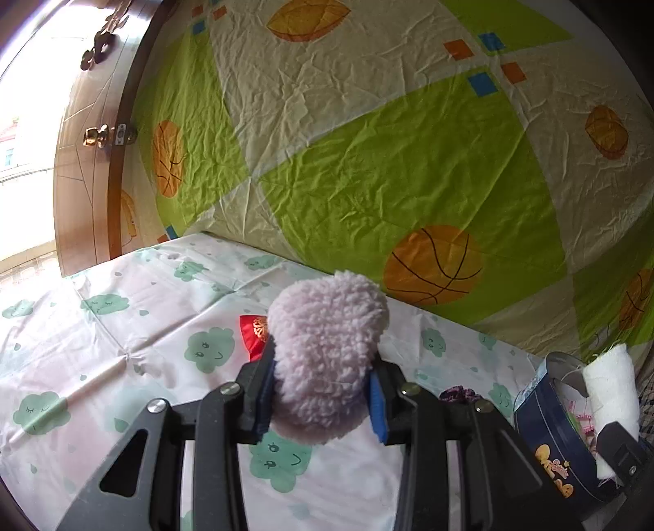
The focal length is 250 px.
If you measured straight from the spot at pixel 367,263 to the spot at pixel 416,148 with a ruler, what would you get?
Roughly 0.188 meters

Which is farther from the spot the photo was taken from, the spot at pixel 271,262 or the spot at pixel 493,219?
The spot at pixel 271,262

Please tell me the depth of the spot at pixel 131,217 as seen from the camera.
Roughly 0.564 meters

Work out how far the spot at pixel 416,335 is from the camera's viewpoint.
Roughly 0.326 meters

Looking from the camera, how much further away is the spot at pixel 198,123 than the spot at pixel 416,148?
Roughly 0.081 meters

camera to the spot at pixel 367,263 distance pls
Roughly 0.378 meters

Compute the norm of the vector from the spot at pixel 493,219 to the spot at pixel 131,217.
Roughly 0.854 meters

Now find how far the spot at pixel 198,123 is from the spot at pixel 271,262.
Roughly 0.310 meters

